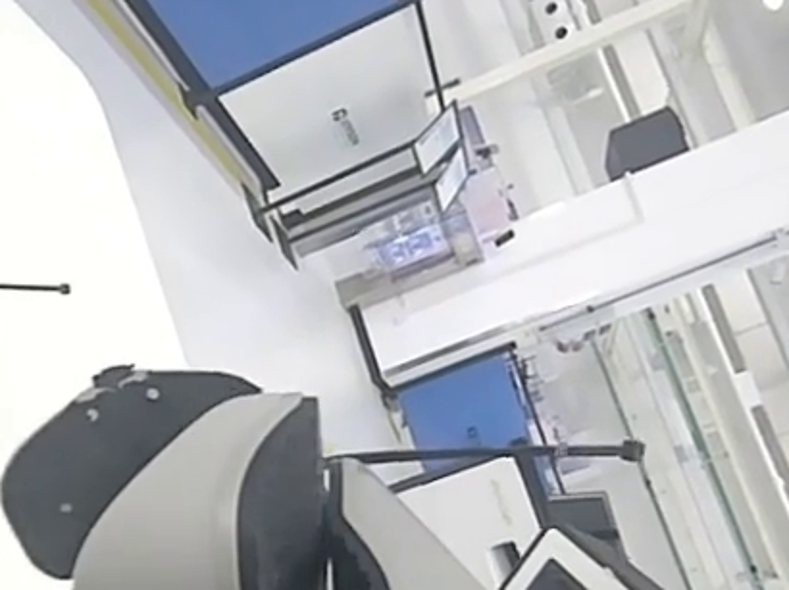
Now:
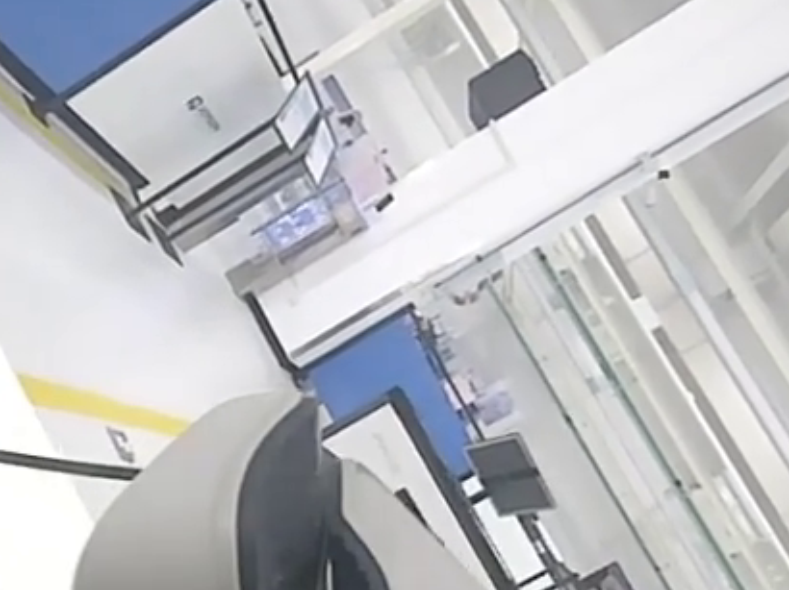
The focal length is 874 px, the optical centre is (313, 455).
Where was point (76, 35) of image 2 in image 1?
[240, 35]
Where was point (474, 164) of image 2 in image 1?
[602, 214]
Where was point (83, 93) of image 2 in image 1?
[236, 90]
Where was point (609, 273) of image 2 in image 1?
[716, 343]
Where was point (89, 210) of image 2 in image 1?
[221, 204]
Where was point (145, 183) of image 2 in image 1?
[275, 184]
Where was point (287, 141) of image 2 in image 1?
[422, 164]
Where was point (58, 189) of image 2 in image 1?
[198, 180]
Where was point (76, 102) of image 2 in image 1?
[226, 98]
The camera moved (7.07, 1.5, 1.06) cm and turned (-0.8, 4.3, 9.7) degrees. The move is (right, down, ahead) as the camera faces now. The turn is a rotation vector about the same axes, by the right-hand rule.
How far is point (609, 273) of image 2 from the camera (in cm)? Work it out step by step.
Same point in image 1: (716, 343)
Lens distortion: small
Without the rotation = (716, 343) rotated by (0.8, -4.3, -9.7) degrees = (615, 275)
Parallax in x = 615 - 609 = 6 px, too small to triangulate
Depth by eye: about 508.2 cm
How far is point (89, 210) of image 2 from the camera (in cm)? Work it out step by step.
Same point in image 1: (221, 204)
Lens distortion: small
Without the rotation = (221, 204) rotated by (0.8, -4.3, -9.7) degrees = (111, 213)
Parallax in x = 111 - 89 = 22 px
Pixels from centre = 111 - 313 = -202 px
Depth = (focal length * move right - pixels from centre * move ahead) / parallax = (874 * 7.07 - (-202) * 1.06) / 22 = (6179.18 - (-214.12)) / 22 = 6393.3 / 22 = 290.6 cm
